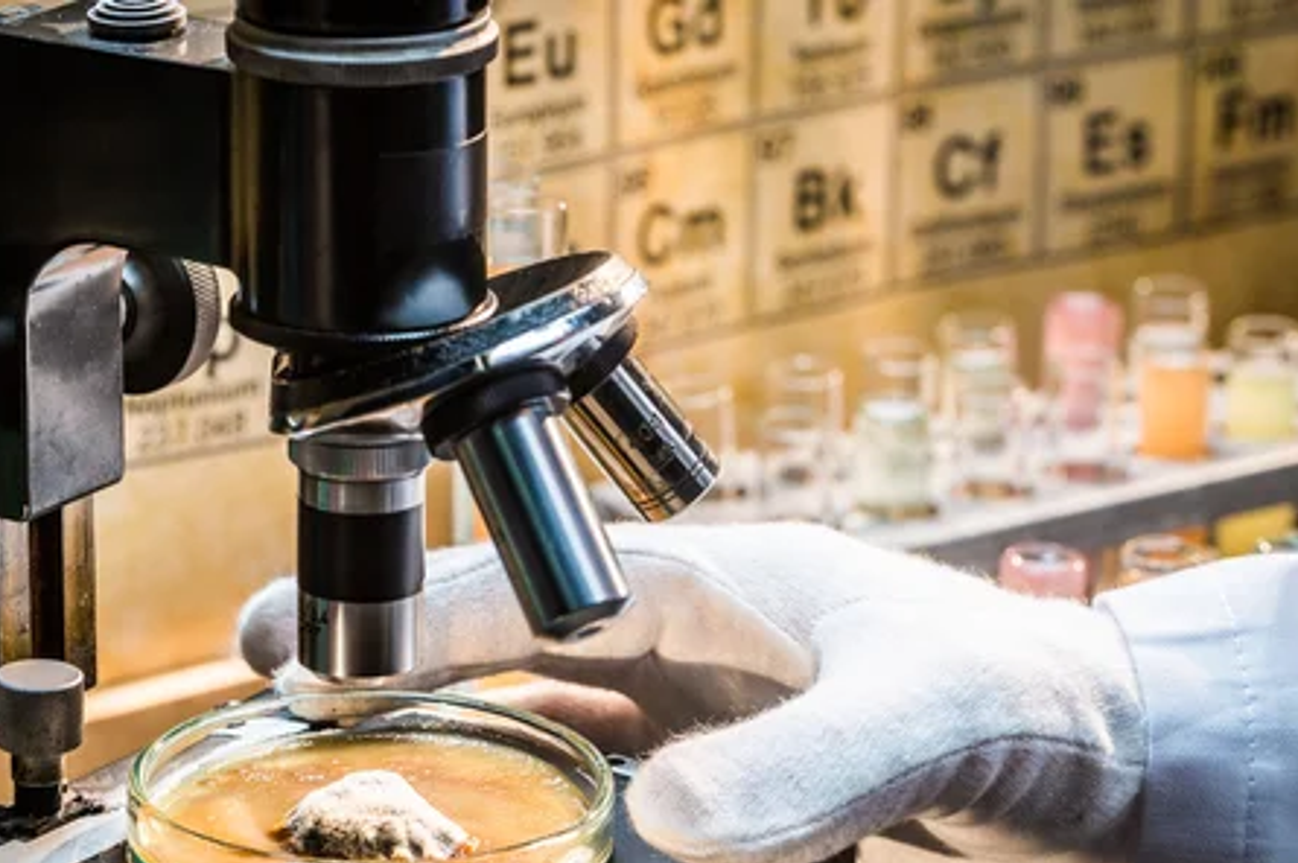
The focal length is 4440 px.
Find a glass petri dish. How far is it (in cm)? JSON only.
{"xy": [351, 733], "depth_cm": 73.8}
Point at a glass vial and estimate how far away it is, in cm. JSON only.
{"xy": [1083, 386], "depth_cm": 104.9}
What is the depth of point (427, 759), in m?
0.728
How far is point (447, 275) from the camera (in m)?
0.645
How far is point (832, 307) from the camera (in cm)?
107.0
